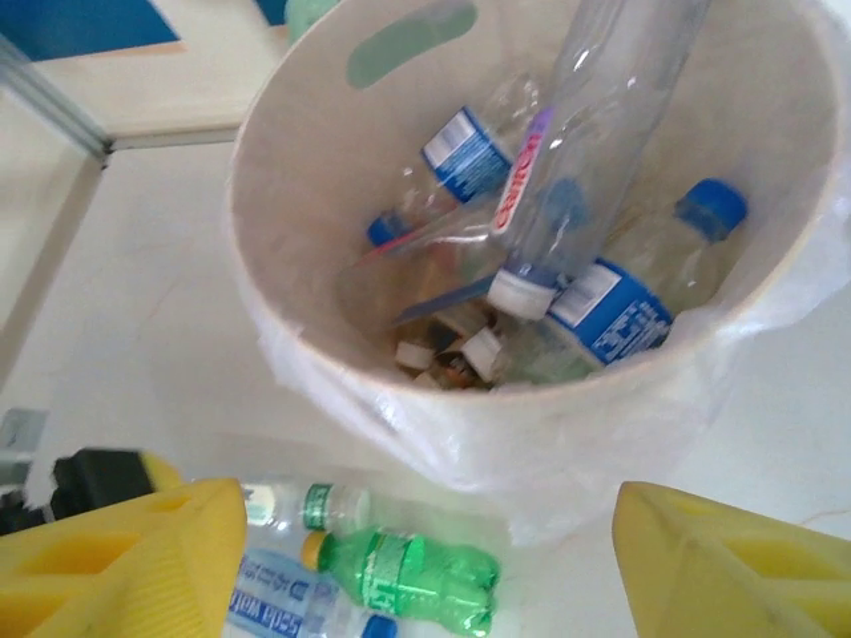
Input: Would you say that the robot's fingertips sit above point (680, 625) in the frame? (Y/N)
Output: Y
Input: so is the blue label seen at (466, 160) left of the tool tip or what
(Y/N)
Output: N
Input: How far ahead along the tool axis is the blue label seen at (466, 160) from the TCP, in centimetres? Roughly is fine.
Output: around 27 centimetres
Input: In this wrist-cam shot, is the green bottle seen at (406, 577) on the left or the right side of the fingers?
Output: left
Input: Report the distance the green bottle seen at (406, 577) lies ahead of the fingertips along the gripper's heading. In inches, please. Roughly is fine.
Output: around 7 inches
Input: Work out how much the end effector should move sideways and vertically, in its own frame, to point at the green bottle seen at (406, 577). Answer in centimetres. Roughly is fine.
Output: 2 centimetres to the left / 27 centimetres down
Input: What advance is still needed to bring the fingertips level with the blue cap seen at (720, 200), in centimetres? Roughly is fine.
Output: around 20 centimetres
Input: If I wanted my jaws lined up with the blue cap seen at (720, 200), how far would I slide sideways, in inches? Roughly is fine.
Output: 6 inches to the right
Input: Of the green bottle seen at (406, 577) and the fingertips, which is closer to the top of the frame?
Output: the fingertips
